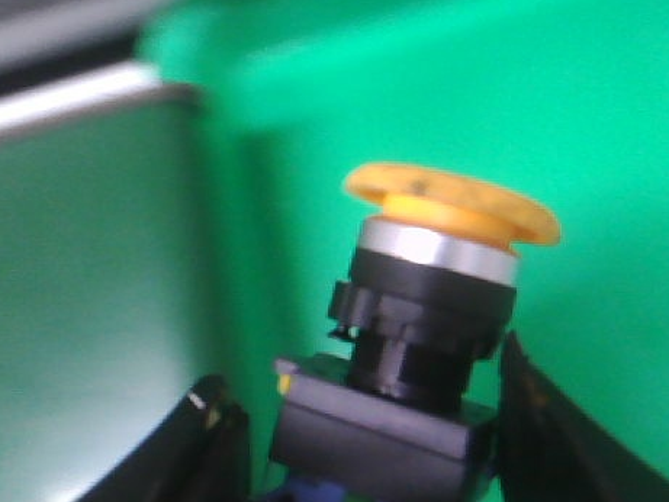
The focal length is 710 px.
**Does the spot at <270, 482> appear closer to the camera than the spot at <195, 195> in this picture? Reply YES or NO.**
YES

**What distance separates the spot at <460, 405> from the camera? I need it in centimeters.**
10.0 cm

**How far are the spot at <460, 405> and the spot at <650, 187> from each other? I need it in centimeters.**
17.0 cm

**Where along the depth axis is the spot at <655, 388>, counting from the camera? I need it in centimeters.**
22.3 cm

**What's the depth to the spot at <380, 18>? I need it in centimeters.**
25.9 cm

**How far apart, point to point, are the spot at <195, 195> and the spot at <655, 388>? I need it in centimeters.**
15.2 cm

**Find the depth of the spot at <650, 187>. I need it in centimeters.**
23.8 cm

